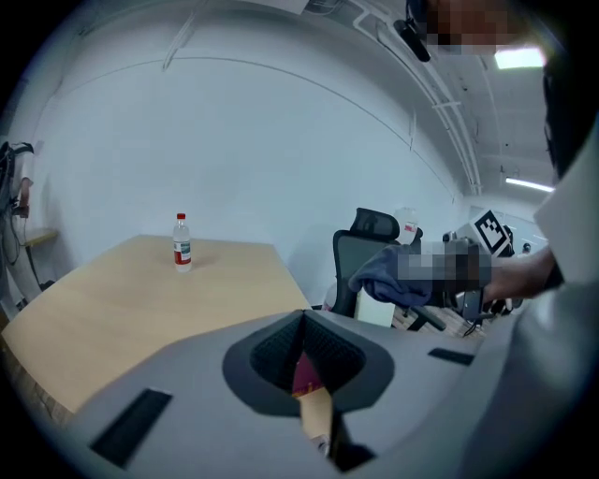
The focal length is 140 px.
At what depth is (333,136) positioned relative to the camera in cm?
102.6

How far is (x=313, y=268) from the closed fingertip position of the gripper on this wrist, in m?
1.220

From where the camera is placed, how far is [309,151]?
1.000m

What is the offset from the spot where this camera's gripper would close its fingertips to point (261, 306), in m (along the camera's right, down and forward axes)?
(-0.125, 0.156, 0.300)

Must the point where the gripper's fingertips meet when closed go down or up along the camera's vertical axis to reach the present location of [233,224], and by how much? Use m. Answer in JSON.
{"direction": "up", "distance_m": 0.158}

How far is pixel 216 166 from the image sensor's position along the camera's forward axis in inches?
31.60

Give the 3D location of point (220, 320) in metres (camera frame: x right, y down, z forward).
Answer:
(-0.208, 0.215, 0.317)

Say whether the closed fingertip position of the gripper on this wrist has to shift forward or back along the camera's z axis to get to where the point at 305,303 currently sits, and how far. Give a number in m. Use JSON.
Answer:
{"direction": "forward", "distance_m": 0.355}

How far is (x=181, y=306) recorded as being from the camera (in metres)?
0.312

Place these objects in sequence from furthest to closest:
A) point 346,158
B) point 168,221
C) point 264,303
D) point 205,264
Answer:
1. point 346,158
2. point 168,221
3. point 205,264
4. point 264,303

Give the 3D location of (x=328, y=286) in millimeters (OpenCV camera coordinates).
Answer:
(308, 499, 1431)

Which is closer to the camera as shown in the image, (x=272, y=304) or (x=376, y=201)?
(x=272, y=304)

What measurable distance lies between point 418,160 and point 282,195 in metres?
2.056

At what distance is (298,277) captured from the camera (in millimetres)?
1264

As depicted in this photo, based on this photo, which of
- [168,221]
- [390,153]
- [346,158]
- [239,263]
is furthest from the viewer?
[390,153]

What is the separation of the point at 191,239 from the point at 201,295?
64.6 centimetres

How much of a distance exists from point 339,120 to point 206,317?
1557 mm

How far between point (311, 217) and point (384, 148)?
45.81 inches

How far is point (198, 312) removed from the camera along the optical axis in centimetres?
31.9

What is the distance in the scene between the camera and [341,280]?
802 mm

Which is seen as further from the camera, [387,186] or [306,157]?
[387,186]

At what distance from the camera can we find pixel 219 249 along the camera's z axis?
2.543ft

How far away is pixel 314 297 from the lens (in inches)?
55.26

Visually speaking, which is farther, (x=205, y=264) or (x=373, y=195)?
(x=373, y=195)

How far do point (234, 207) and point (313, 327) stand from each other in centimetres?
99.2

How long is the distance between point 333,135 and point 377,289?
1.296 meters

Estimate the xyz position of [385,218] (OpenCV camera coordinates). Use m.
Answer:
(0.579, -0.143, 0.856)
